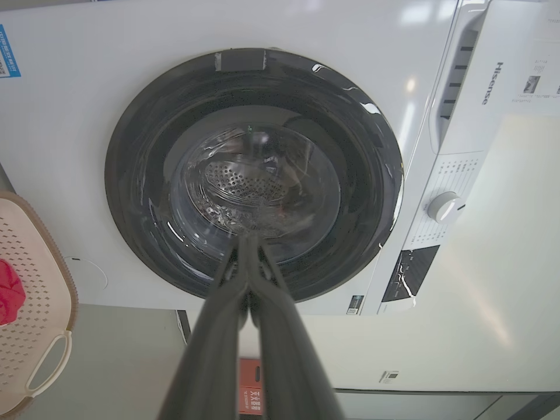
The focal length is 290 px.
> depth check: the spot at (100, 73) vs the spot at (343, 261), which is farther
spot at (343, 261)
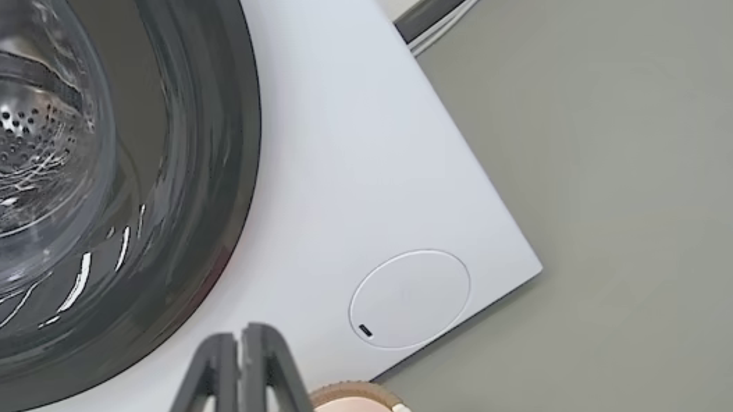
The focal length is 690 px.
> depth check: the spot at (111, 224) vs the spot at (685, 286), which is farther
spot at (685, 286)
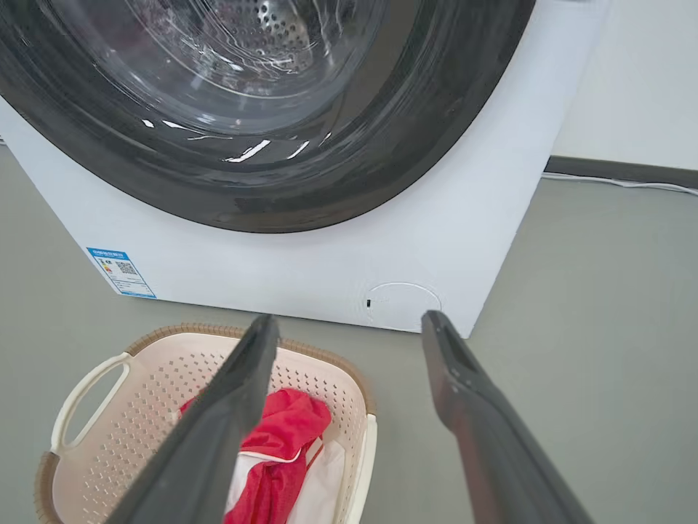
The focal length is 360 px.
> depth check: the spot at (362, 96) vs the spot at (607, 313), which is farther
spot at (607, 313)
